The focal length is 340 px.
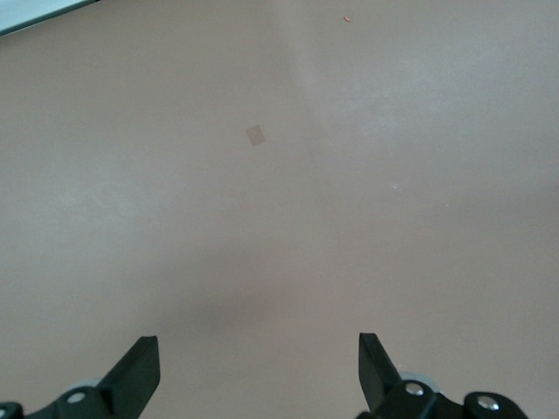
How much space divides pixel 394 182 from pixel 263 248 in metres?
0.245

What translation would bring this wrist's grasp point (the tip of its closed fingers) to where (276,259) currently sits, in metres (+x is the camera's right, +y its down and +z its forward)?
(0.000, 0.017, 0.417)

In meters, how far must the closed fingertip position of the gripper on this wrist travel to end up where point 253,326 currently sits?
0.456

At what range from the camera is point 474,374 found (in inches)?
23.20

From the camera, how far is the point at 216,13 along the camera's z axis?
1.764 ft

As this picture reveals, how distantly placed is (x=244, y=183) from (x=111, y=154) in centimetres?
23.3

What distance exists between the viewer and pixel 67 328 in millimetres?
615

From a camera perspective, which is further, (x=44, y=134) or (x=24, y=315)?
(x=24, y=315)

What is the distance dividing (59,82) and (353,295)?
24.13 inches

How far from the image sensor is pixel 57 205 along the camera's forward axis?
588 mm

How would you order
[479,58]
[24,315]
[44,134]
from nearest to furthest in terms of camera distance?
[479,58] < [44,134] < [24,315]

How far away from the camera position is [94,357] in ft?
2.031

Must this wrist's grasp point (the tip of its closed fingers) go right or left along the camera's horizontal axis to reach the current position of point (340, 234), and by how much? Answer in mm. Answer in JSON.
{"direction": "right", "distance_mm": 108}

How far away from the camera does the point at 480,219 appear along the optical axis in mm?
557

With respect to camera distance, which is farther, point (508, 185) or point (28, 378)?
point (28, 378)

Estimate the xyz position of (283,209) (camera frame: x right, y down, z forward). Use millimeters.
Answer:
(2, -7, 570)

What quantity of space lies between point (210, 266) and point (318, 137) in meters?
0.287

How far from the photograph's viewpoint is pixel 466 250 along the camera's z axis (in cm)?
56.4

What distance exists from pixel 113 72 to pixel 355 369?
65.7cm

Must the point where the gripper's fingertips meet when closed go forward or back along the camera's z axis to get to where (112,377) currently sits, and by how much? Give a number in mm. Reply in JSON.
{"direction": "back", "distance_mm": 49}

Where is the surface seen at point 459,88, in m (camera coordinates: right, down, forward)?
(0.283, -0.199, 0.534)

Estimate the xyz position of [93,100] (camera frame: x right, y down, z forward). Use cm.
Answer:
(-31.7, -18.9, 56.3)

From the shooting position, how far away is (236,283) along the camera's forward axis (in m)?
0.590

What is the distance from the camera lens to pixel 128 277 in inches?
23.52

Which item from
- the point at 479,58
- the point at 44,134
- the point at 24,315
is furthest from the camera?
the point at 24,315

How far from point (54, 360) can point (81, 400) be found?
670mm
